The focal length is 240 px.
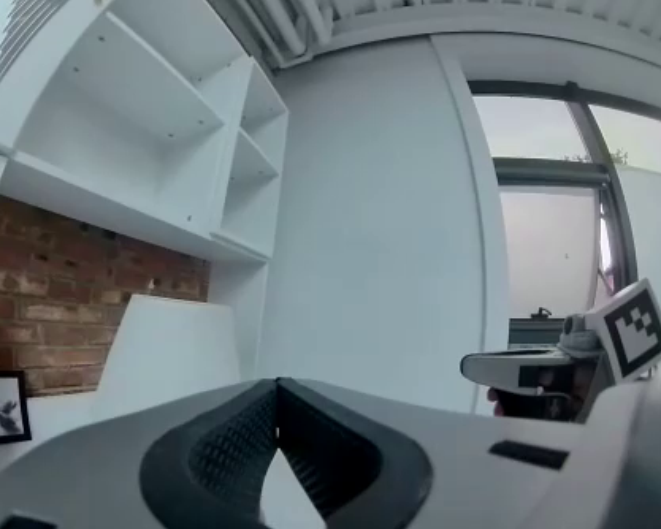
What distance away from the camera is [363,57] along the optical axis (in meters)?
1.248

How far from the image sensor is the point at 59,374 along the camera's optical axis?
1.054 ft

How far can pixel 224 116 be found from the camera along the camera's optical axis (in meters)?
0.546

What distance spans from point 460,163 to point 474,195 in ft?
0.520

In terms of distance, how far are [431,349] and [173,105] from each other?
1.145 m

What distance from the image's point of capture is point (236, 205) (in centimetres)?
82.1

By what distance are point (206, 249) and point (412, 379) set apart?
87.3 centimetres

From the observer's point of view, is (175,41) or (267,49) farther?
(267,49)

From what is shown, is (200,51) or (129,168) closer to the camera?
(129,168)

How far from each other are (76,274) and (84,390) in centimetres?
32.2

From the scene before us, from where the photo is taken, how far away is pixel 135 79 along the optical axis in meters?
0.331

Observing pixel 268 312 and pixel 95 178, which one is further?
pixel 268 312

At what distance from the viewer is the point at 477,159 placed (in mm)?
978

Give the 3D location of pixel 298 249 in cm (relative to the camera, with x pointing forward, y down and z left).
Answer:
(111.6, -7.0, 14.6)

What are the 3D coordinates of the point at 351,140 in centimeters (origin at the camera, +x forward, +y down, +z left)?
(115.7, -62.8, -12.5)

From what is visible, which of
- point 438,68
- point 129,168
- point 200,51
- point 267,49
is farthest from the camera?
point 267,49

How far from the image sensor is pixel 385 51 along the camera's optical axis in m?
1.217

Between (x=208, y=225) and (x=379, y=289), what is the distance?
0.719 m

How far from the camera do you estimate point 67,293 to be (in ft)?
1.187

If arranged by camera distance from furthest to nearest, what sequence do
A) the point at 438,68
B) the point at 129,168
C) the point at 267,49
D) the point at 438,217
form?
the point at 267,49
the point at 438,68
the point at 438,217
the point at 129,168

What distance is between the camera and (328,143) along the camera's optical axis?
3.890 ft

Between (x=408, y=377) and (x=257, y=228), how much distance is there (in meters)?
0.796

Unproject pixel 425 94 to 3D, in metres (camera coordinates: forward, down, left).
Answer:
(1.101, -0.867, -0.536)
